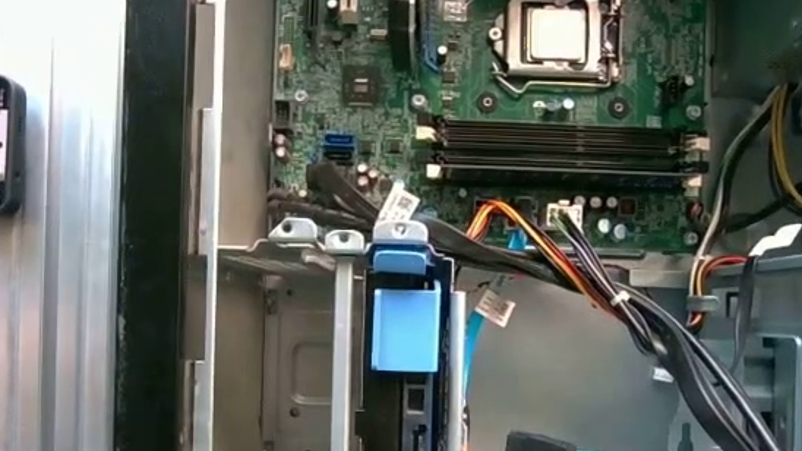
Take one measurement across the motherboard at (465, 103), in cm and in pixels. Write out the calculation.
Physical span ≈ 24.2 cm
Endpoints: (274, 103), (704, 103)
Span in the image = 704 − 274 = 430 px
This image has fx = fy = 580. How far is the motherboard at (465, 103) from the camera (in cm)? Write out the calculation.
Depth = focal length × physical span ÷ span in the image = 580 × 24.2 ÷ 430 = 32.6 cm
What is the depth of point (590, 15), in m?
0.32
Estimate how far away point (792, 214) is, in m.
0.33
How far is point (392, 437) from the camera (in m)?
0.19
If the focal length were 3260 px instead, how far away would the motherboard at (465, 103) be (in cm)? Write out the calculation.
Depth = focal length × physical span ÷ span in the image = 3260 × 24.2 ÷ 430 = 183.5 cm
